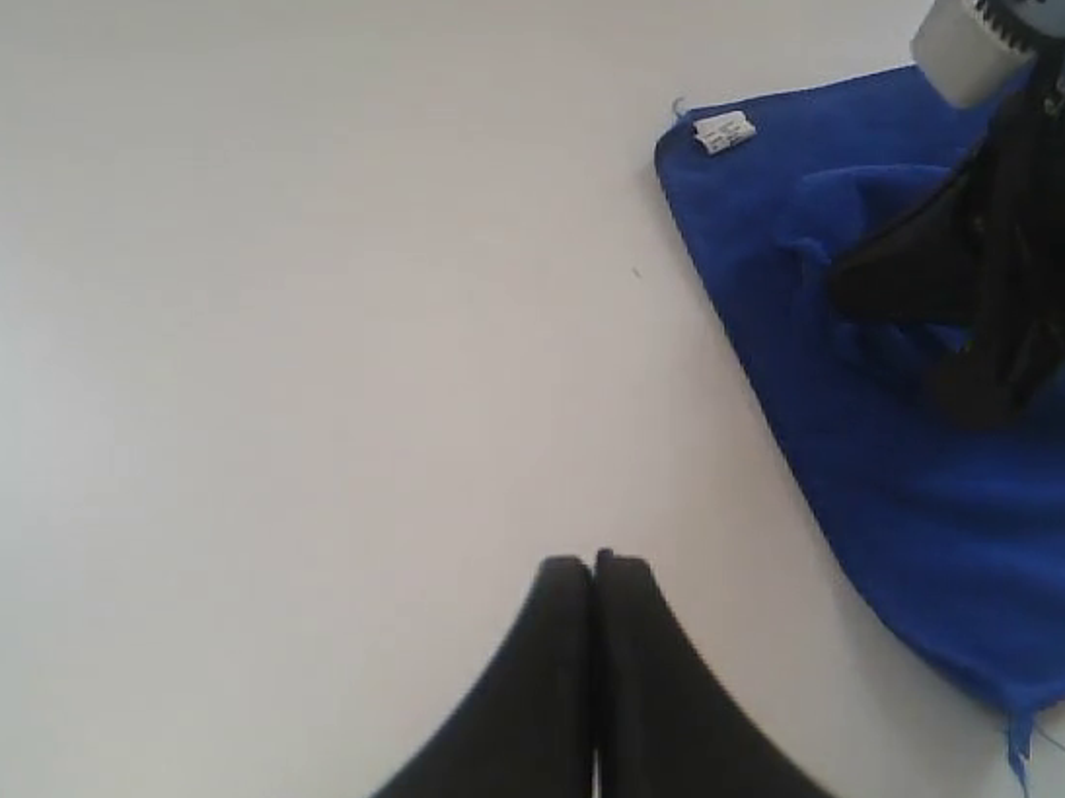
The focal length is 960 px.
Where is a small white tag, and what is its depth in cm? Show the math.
Pixel: (727, 131)
Edges: (699, 140), (748, 121)
Size in the image = √((748 - 699)² + (140 - 121)²) = 53 px
Actual size ≈ 2.7 cm
Depth = focal length × actual size / size in the image = 960 × 2.7 / 53 = 48.9 cm
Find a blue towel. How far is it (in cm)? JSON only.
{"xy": [1030, 551], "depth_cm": 36.3}
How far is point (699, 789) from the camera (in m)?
0.070
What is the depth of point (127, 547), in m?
0.349
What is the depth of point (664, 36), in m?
0.494
